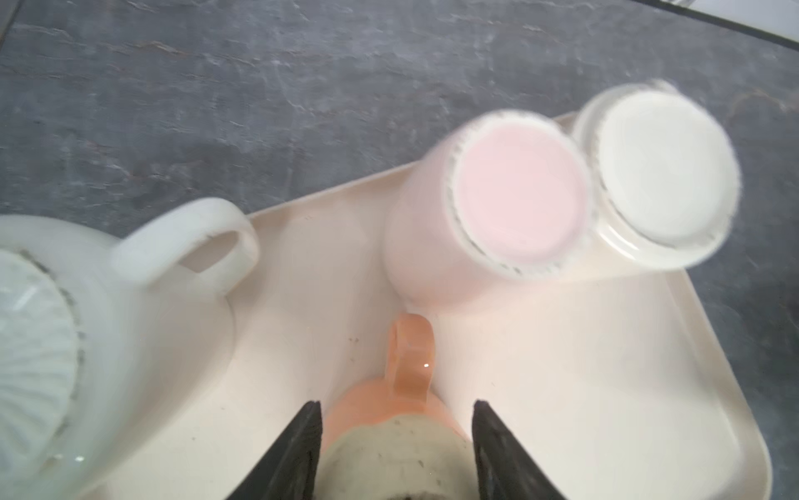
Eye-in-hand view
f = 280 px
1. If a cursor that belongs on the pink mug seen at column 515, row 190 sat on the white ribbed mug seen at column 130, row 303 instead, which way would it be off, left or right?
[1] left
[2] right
[1] left
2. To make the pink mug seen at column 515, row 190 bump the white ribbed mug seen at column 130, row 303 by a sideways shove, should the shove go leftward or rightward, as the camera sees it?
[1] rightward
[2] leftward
[2] leftward
